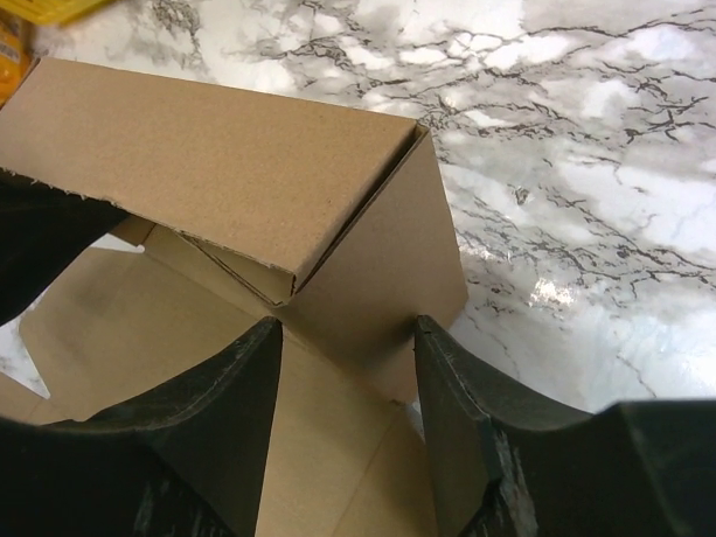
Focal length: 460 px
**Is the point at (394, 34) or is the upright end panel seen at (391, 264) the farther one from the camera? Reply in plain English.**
The point at (394, 34) is the farther one.

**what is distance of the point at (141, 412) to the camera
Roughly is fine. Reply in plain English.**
Roughly 0.08 meters from the viewpoint.

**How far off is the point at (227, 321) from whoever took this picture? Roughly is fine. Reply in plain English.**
0.23 meters.

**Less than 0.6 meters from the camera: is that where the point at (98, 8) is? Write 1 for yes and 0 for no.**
1

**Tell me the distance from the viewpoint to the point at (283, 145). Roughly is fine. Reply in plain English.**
It's 0.12 meters away.

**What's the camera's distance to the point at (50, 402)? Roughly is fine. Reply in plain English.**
Approximately 0.28 meters.

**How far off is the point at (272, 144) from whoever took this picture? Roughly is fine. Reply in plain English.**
Looks like 0.12 meters.

